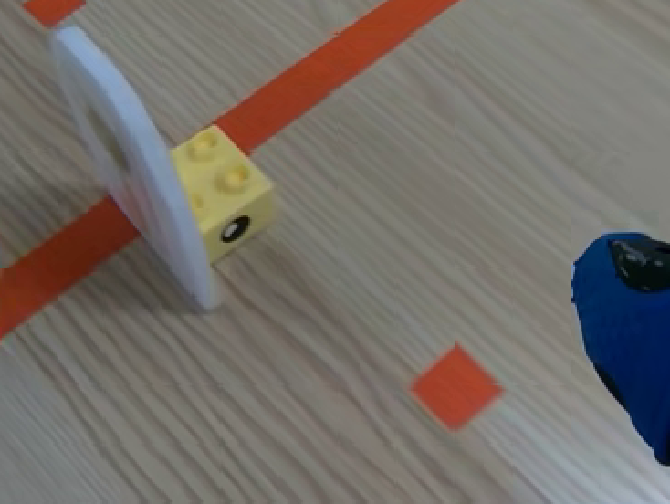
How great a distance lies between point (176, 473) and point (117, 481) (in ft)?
0.052

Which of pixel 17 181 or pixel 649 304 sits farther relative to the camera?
pixel 17 181

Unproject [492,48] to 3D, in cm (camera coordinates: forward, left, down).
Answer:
(26.5, -5.9, -7.7)

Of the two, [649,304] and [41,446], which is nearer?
[649,304]

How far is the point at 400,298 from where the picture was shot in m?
0.219

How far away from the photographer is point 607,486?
0.191 m

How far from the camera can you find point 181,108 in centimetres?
25.5

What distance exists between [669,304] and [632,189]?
157 millimetres

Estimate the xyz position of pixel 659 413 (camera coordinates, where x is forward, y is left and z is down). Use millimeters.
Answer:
(94, -43, 22)

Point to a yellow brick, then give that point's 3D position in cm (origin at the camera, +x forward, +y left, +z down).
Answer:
(223, 189), at (21.4, 3.3, -1.9)

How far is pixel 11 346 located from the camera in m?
0.215

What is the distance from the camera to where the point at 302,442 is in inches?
7.84

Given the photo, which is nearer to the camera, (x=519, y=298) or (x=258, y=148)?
(x=519, y=298)

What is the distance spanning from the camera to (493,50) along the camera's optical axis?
10.43 inches

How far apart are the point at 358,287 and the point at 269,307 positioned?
0.092 ft

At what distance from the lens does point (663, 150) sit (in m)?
0.241

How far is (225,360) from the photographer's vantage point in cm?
21.1
